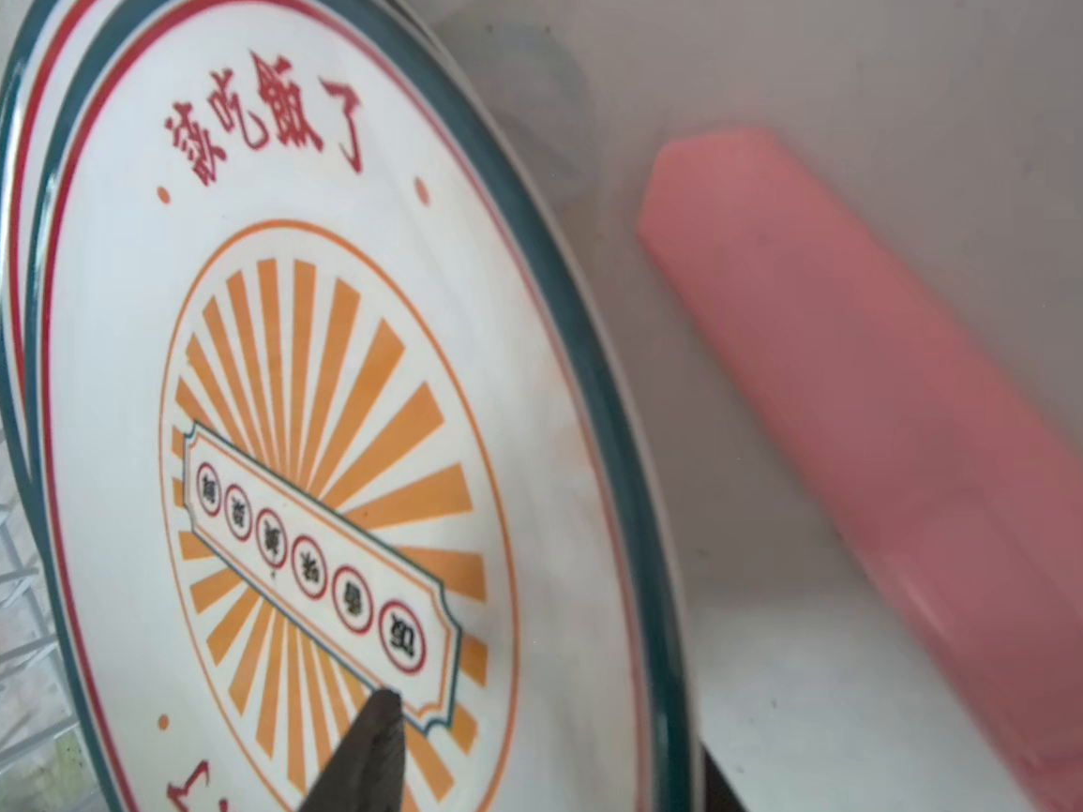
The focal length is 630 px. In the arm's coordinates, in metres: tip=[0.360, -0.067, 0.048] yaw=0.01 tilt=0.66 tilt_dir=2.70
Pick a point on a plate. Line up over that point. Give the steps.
Plate: at (337, 500)
Spot straight below the gripper: (524, 706)
Offset right in the image: about -0.047 m
Offset up in the image: about 0.019 m
Image right, in the arm's axes = (cos(yaw), sin(yaw)) = (cos(0.01), sin(0.01)) = (1.000, 0.010)
Image up, in the arm's axes = (-sin(yaw), cos(yaw)) = (-0.010, 1.000)
Move = offset right * image right + offset up * image up = -0.047 * (1.000, 0.010) + 0.019 * (-0.010, 1.000) = (-0.047, 0.019) m
New position = tip + move = (0.360, -0.067) + (-0.047, 0.019) = (0.313, -0.048) m
Length of the move = sqrt((-0.047)^2 + 0.019^2) = 0.051 m
Already lined up (within 0.02 m)? 0.051 >= 0.02, so no
